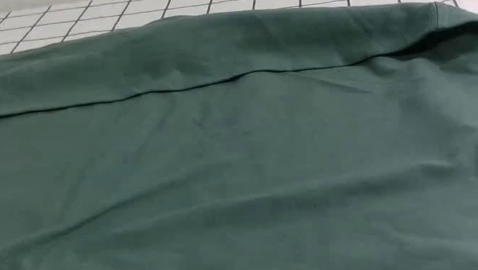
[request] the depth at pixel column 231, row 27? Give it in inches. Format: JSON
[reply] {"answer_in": 22.0}
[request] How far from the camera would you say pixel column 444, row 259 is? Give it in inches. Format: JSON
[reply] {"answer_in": 12.4}
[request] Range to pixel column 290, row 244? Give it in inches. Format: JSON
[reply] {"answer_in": 13.8}
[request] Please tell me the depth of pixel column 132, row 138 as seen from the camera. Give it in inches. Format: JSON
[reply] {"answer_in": 19.1}
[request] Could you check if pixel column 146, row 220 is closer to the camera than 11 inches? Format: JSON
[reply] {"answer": false}
